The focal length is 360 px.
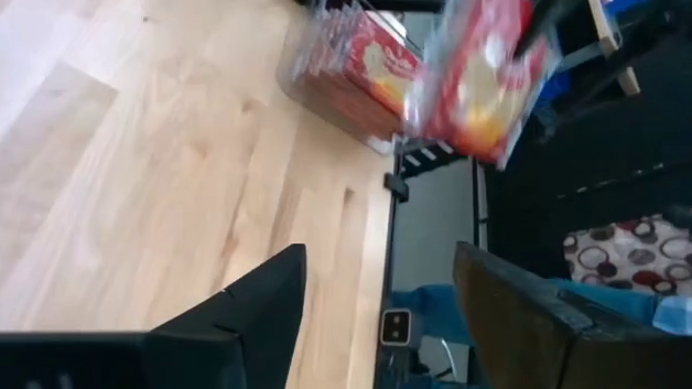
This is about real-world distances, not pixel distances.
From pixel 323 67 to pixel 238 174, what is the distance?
0.531 ft

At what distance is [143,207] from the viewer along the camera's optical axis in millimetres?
315

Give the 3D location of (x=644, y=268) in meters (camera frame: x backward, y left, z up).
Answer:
(-1.455, -1.237, -0.307)

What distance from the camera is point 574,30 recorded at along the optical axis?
243.1 centimetres

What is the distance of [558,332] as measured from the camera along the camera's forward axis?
6.1 cm

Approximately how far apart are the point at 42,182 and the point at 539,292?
1.112 ft

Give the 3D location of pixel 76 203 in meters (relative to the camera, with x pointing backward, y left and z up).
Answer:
(-0.282, 0.215, -0.007)

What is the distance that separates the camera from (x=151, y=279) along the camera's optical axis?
303 millimetres

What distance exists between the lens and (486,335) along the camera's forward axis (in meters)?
0.085

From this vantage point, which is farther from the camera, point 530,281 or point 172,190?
point 172,190

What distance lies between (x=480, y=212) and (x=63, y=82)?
2.377 m

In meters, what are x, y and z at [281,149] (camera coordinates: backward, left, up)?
(-0.437, 0.079, 0.055)

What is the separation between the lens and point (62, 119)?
0.957ft

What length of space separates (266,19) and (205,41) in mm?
108

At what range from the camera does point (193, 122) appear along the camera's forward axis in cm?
36.8

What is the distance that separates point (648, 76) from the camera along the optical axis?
1.924 m

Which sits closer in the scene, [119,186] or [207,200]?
[119,186]

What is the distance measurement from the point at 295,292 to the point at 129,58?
1.161ft

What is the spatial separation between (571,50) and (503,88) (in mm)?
2674

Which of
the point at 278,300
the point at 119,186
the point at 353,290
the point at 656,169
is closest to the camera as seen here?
the point at 278,300

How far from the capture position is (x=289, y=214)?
0.418 meters

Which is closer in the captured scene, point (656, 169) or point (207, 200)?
point (207, 200)

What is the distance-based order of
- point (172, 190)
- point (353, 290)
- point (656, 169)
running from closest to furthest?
point (172, 190) → point (353, 290) → point (656, 169)
